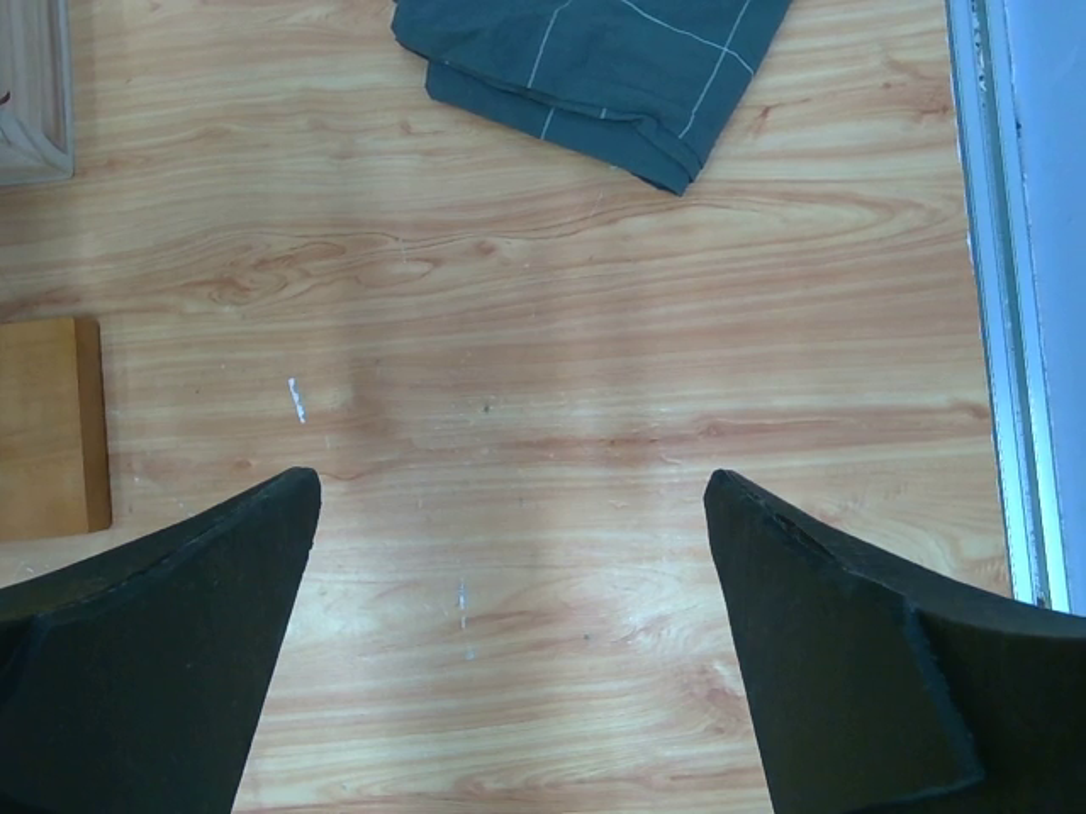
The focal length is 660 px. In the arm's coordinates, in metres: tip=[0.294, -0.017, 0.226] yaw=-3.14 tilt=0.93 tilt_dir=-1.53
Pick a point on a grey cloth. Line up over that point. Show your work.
Grey cloth: pixel (632, 83)
Where the gripper would land: (546, 463)
Offset right in the image: about 0.044 m
Offset up in the image: about 0.194 m
Image right, in the arm's axes = (cos(yaw), sin(yaw)) = (cos(-3.14), sin(-3.14)) = (-1.000, -0.002)
Image up, in the arm's axes = (-sin(yaw), cos(yaw)) = (0.002, -1.000)
Move = offset right * image right + offset up * image up = 0.044 * (-1.000, -0.002) + 0.194 * (0.002, -1.000) = (-0.044, -0.194) m
Target = tip + move = (0.294, -0.017) + (-0.044, -0.194) = (0.250, -0.211) m
Length of the move = sqrt((-0.044)^2 + (-0.194)^2) = 0.199 m
Lined up before the move (within 0.02 m)? 0.199 >= 0.02, so no
